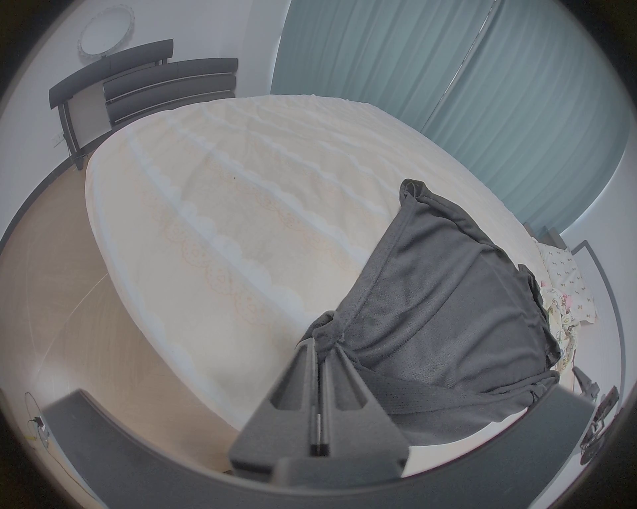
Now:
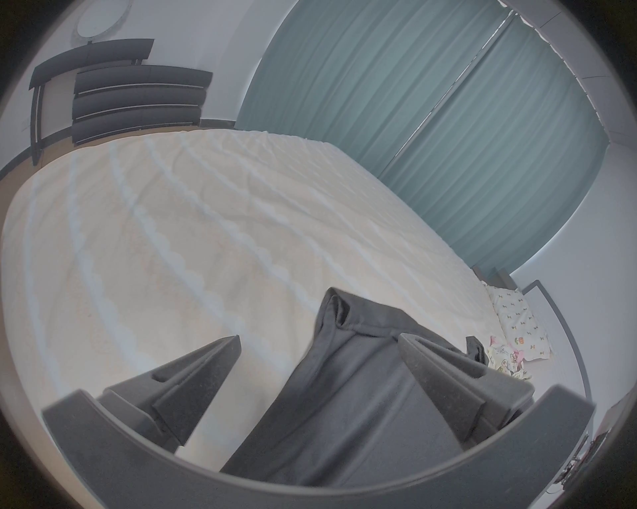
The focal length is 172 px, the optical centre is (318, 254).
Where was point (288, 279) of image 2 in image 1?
[373, 174]
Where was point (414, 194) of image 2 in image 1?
[459, 147]
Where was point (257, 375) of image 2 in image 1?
[369, 216]
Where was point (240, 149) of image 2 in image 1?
[302, 106]
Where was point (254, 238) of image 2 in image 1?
[342, 151]
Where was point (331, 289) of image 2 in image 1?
[406, 180]
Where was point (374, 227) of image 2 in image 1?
[425, 161]
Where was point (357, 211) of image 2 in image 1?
[409, 149]
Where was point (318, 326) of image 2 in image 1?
[402, 197]
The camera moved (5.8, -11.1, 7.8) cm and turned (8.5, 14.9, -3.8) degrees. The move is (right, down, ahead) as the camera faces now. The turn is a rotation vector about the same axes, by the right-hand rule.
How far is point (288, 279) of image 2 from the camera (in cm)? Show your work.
Same point in image 1: (373, 174)
Lens distortion: too large to triangulate
Depth ~ 19.8 cm
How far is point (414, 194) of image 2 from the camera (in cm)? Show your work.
Same point in image 1: (459, 147)
Lens distortion: too large to triangulate
Depth ~ 130.0 cm
